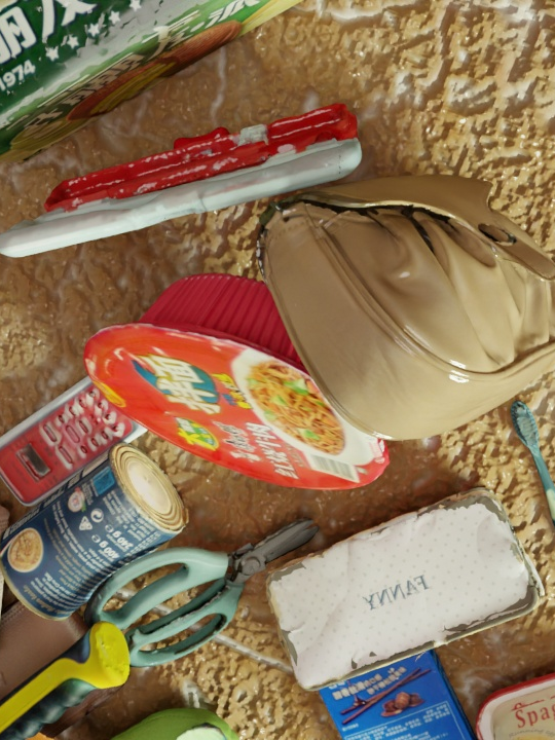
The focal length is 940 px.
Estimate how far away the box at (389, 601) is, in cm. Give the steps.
Edge pixels: (280, 635), (522, 546)
True span across the view ≈ 16.9 cm
Apparent span = √((522 − 280)² + (635 − 546)²) = 258 px
Distance = focal length × true span ÷ apparent span = 940 × 16.9 ÷ 258 = 61.6 cm
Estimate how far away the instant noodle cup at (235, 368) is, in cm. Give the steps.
Edge pixels: (183, 277), (345, 490)
True span across the view ≈ 16.3 cm
Apparent span = √((345 − 183)² + (490 − 277)²) = 268 px
Distance = focal length × true span ÷ apparent span = 940 × 16.3 ÷ 268 = 57.2 cm
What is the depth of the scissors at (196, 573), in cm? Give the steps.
Edge pixels: (127, 643), (312, 520)
True span across the view ≈ 15.2 cm
Apparent span = √((312 − 127)² + (643 − 520)²) = 222 px
Distance = focal length × true span ÷ apparent span = 940 × 15.2 ÷ 222 = 64.4 cm
